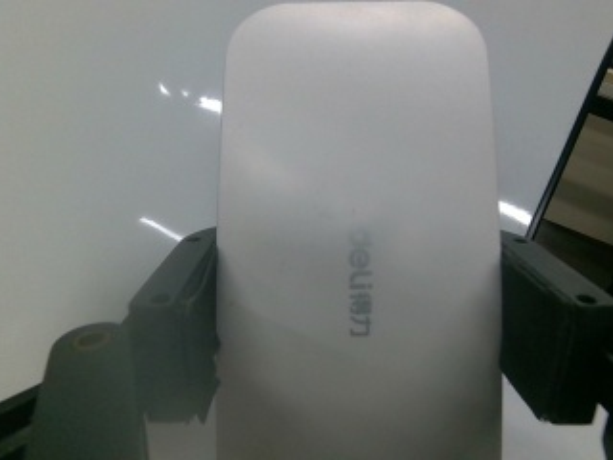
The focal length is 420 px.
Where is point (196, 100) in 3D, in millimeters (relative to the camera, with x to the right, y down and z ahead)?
(-47, -55, 177)

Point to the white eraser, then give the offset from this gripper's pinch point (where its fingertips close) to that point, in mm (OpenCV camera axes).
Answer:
(353, 238), offset (-1, -5, -27)

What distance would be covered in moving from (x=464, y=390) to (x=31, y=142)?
19.8 centimetres

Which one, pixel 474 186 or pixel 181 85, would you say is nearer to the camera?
pixel 474 186

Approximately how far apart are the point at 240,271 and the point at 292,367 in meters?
0.02

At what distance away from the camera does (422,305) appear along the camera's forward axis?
3.32 inches

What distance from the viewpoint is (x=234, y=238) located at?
88mm

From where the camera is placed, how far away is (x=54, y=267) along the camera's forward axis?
0.581 feet

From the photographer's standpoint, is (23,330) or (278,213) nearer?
(278,213)

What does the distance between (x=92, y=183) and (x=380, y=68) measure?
14.1cm

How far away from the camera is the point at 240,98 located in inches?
3.61

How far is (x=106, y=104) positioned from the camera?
0.599 feet

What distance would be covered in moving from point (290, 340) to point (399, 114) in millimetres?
53

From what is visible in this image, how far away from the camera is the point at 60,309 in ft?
0.57

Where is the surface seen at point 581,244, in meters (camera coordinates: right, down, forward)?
(0.973, 0.051, 1.449)

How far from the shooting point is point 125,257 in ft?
0.57

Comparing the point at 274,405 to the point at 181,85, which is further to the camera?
the point at 181,85

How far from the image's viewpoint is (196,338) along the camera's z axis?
75 mm
